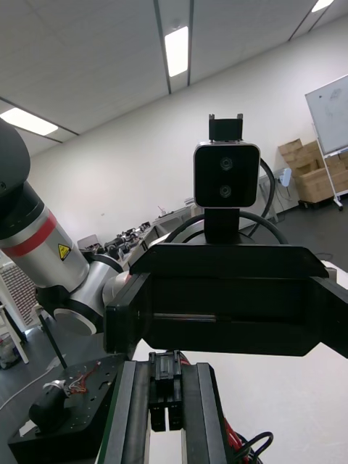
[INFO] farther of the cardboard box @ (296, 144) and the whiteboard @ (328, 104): cardboard box
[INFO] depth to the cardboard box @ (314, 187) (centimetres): 421.2
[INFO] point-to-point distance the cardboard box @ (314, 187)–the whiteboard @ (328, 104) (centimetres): 113.0
